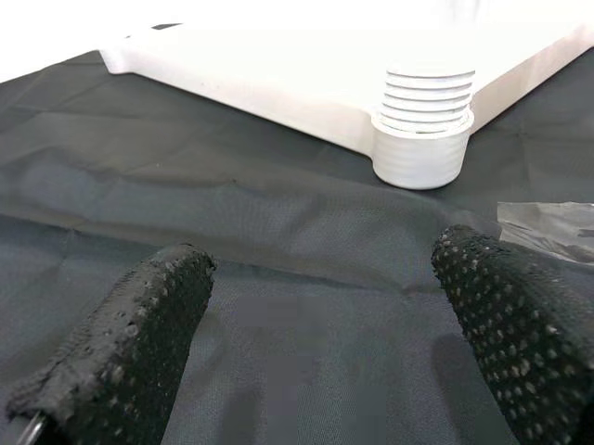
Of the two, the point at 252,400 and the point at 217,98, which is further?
the point at 217,98

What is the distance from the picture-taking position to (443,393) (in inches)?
4.81

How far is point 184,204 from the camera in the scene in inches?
8.56

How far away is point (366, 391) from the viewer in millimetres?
125

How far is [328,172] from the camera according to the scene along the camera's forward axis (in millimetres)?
238

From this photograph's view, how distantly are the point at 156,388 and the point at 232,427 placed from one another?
0.065 m

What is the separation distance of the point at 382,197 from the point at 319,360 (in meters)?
0.101

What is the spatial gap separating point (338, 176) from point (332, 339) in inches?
4.59

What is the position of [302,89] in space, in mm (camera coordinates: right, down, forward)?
(2, -97, 280)

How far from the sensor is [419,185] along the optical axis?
0.211 m

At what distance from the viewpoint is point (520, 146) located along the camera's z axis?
9.54 inches

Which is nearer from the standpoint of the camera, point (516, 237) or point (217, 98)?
point (516, 237)

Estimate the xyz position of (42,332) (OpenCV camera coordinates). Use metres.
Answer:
(-0.107, 0.047, 0.157)

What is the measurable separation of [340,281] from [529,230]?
0.093 meters

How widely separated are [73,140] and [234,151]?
146 millimetres

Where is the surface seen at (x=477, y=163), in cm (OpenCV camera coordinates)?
(10.8, -3.4, 23.0)

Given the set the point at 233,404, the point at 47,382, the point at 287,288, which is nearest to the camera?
the point at 47,382

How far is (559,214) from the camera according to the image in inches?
7.22

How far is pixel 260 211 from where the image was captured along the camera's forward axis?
205 millimetres

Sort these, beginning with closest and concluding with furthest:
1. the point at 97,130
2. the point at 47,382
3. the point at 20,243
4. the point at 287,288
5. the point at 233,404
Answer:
the point at 47,382, the point at 233,404, the point at 287,288, the point at 20,243, the point at 97,130

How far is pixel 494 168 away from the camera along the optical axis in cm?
22.3

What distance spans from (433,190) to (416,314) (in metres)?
0.090

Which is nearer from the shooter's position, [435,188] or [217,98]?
[435,188]
